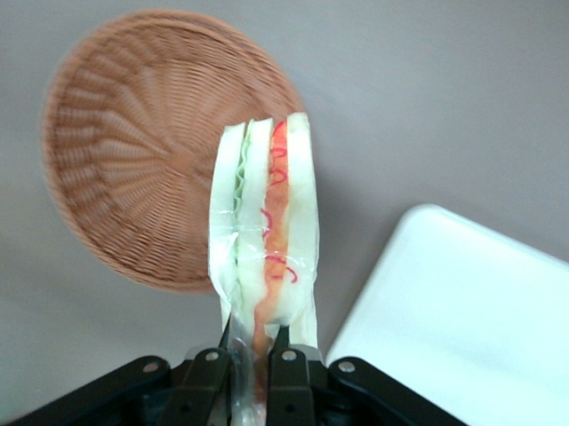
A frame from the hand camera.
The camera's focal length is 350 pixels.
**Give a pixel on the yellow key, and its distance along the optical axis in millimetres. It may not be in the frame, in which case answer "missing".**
missing

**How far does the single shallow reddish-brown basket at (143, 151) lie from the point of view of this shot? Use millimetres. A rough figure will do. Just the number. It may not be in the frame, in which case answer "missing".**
402

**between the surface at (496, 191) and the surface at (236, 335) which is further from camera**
surface at (496, 191)

